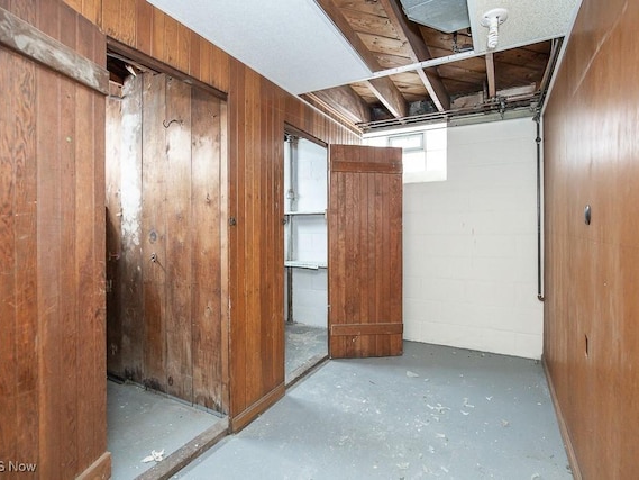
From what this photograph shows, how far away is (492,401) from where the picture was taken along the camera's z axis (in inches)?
92.3

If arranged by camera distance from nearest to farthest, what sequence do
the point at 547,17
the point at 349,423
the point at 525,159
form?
the point at 547,17 → the point at 349,423 → the point at 525,159

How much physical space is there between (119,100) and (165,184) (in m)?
0.88

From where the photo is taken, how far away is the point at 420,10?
176 cm

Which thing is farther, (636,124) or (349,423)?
(349,423)

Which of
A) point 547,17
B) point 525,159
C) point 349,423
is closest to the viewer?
point 547,17

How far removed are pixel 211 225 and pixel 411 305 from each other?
240 cm

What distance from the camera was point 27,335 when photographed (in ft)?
3.89

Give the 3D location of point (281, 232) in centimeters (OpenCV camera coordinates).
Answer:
(-28, -6, 258)

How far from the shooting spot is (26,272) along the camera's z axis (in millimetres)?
1183

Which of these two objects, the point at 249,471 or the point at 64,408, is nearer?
the point at 64,408

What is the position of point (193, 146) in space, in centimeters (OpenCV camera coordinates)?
(-81, -60, 222)

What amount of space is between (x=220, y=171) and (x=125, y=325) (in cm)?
149

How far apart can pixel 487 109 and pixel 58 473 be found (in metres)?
3.78

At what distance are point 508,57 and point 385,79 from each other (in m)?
1.00

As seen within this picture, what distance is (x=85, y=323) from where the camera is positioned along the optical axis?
140cm

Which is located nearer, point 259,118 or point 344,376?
point 259,118

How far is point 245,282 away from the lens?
2.21 metres

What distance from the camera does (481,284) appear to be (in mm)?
3299

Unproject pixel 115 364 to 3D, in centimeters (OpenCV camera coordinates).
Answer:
(-160, 98, 274)

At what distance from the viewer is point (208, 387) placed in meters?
2.24

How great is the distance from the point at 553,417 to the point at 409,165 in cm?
256

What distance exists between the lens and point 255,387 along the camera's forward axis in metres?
2.28
